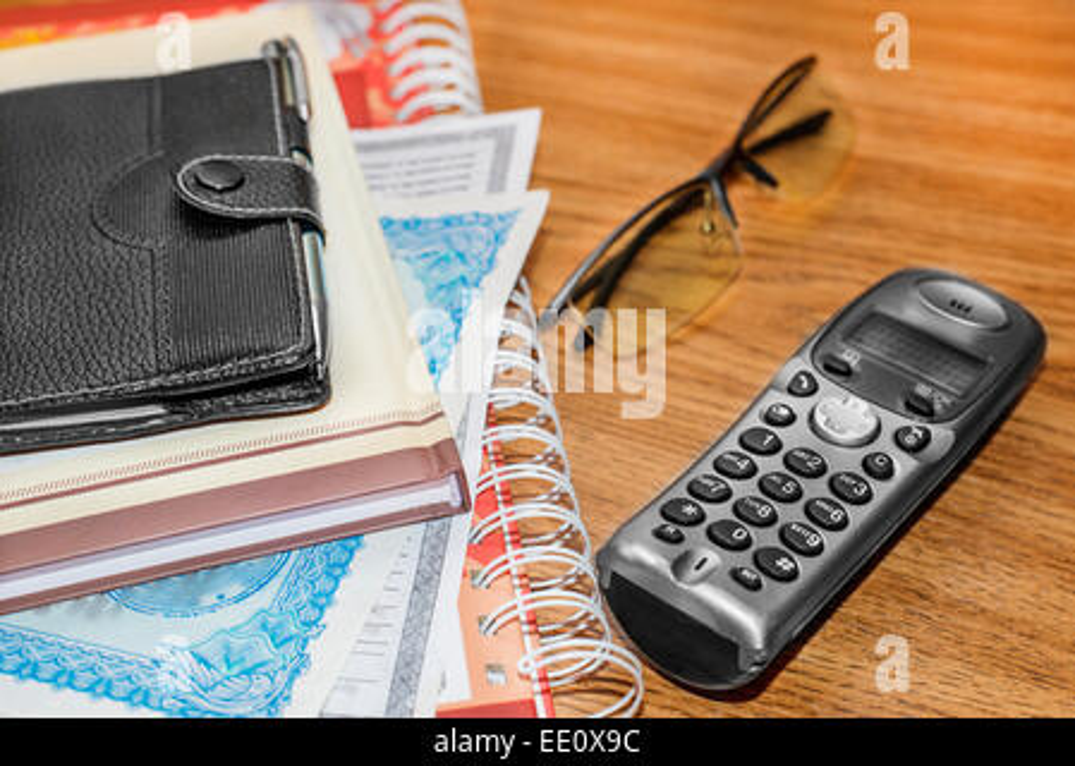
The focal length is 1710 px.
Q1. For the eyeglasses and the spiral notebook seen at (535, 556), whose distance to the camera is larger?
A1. the eyeglasses

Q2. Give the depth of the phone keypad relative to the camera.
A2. 417 millimeters

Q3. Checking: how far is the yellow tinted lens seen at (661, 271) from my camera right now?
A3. 507 millimeters

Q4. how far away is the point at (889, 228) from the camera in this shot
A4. 513 millimeters

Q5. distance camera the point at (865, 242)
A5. 509 millimeters

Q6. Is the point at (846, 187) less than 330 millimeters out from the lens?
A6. no

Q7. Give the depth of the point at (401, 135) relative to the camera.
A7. 541 millimeters

